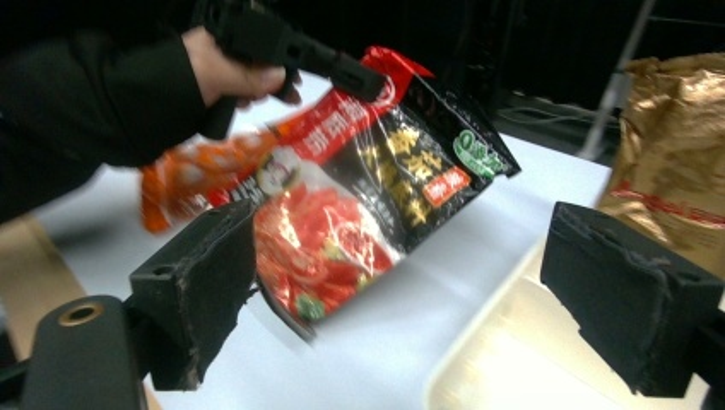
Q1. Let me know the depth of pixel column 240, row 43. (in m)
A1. 0.248 meters

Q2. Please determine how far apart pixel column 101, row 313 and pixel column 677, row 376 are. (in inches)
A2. 4.0 inches

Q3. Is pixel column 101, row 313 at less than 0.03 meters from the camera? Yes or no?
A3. no

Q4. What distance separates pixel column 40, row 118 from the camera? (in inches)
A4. 9.3 inches

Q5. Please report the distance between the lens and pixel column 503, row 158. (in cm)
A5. 25.0 centimeters

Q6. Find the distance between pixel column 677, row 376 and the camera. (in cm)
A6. 6.7 centimeters

